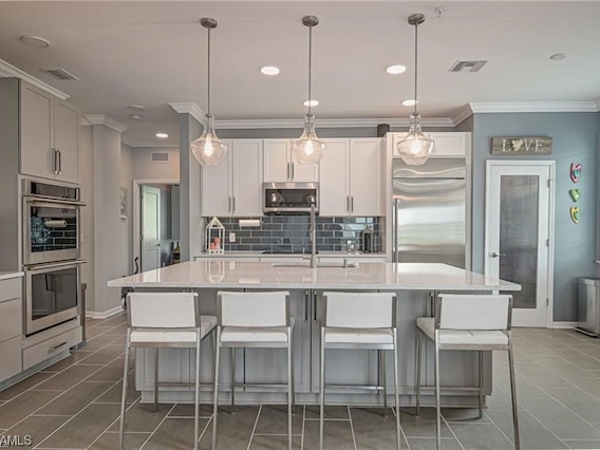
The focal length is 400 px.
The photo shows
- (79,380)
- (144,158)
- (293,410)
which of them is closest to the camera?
(293,410)

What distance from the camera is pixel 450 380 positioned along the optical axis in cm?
271

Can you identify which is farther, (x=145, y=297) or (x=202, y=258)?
(x=202, y=258)

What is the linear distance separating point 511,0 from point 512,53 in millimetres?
876

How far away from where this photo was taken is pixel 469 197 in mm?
4862

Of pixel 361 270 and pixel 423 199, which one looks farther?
pixel 423 199

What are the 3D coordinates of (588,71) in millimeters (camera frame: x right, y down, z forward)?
(2730, -1452, 3735)

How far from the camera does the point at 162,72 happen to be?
3.73 metres

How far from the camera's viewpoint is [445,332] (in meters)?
2.28

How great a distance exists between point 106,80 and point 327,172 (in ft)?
8.92

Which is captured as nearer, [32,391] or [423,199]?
[32,391]

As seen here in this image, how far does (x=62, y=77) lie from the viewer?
152 inches

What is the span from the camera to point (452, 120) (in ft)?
17.6

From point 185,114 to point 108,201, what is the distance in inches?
68.4

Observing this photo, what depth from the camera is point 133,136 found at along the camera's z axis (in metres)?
6.19

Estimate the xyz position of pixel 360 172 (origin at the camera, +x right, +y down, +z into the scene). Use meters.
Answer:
(0.79, -0.68, 5.16)

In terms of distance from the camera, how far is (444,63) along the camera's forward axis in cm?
353

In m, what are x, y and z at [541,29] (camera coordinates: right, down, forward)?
(1.78, -1.45, 2.92)

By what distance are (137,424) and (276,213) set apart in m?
3.13

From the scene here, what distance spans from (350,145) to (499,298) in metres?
3.34

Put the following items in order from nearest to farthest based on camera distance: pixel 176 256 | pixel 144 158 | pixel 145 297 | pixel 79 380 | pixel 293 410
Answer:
pixel 145 297, pixel 293 410, pixel 79 380, pixel 144 158, pixel 176 256

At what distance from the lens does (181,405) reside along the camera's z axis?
2783 millimetres

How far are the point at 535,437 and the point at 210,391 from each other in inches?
82.1
